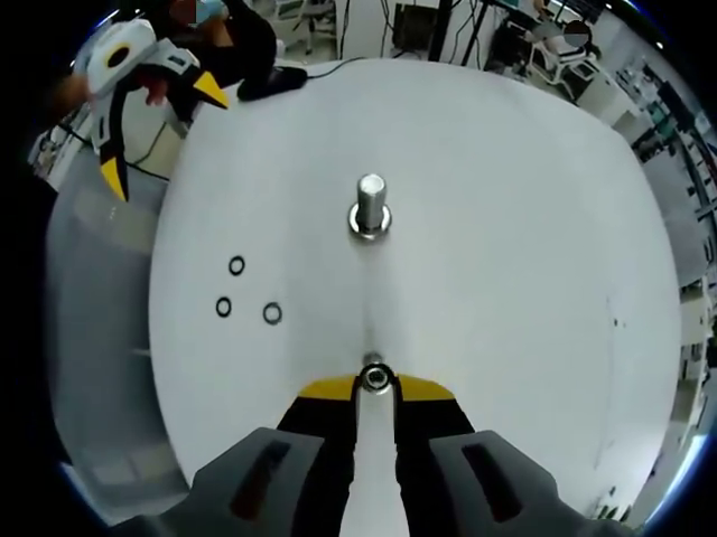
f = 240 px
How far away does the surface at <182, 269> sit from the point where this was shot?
approximately 7.7 in
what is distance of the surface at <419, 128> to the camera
approximately 9.4 in
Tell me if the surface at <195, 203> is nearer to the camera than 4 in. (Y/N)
N
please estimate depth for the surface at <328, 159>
approximately 8.8 in
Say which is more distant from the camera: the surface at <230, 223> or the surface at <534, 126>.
the surface at <534, 126>
